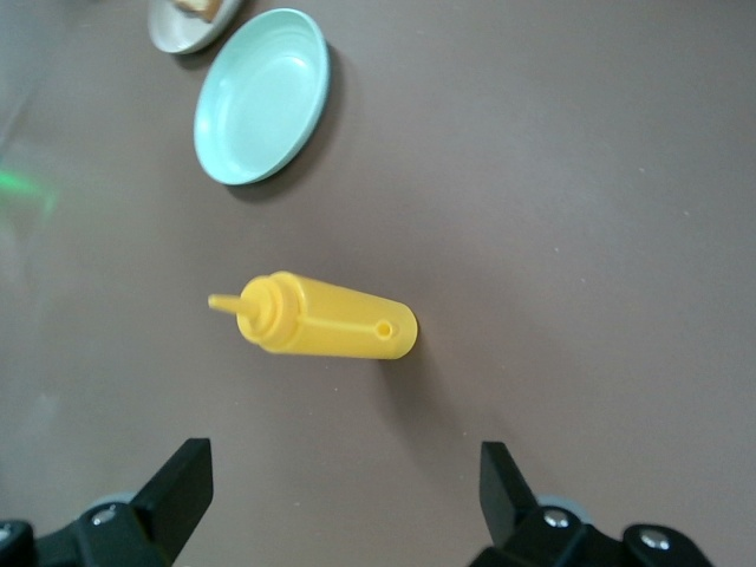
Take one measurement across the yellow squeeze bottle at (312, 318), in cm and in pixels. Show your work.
Physical size: about 4.5 cm
Edge pixels: (310, 353), (315, 280)
Size in the image = sqrt((315 - 310)^2 + (353 - 280)^2) = 73 px
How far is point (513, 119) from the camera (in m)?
0.355
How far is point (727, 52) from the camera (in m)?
0.285
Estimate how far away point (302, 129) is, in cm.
44.2
